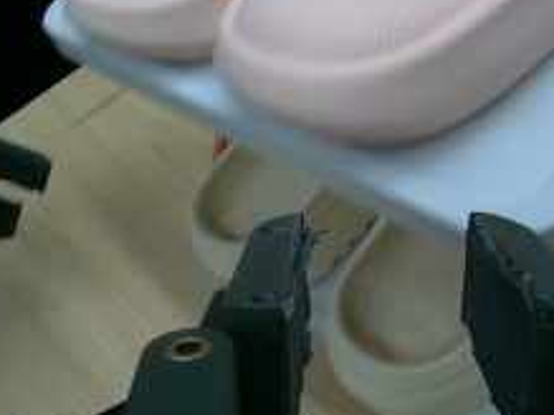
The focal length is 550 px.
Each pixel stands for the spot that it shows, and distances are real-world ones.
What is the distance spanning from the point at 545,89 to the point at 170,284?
273mm

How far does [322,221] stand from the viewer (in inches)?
11.74

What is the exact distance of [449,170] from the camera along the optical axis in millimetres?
143

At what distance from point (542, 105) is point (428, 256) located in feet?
0.44

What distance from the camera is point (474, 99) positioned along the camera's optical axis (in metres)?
0.15

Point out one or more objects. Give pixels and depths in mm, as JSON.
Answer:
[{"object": "top shelf", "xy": [514, 142], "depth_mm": 142}, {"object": "cream slippers", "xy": [390, 332], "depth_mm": 255}]

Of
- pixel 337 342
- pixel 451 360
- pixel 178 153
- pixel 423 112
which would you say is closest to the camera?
pixel 423 112

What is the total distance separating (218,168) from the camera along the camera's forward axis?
12.92 inches

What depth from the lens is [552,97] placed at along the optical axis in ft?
0.48

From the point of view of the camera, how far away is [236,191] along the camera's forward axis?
333 mm

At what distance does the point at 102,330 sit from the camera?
0.36m

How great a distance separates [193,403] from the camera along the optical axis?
0.204 feet

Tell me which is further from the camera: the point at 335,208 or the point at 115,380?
the point at 115,380

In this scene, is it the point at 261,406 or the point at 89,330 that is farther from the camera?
the point at 89,330

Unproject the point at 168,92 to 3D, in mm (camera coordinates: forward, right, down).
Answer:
(201, -37, -40)

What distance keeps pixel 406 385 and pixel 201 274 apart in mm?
178

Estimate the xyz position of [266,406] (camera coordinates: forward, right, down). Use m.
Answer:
(0.077, -0.001, 0.028)

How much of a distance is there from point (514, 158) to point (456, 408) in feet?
0.47
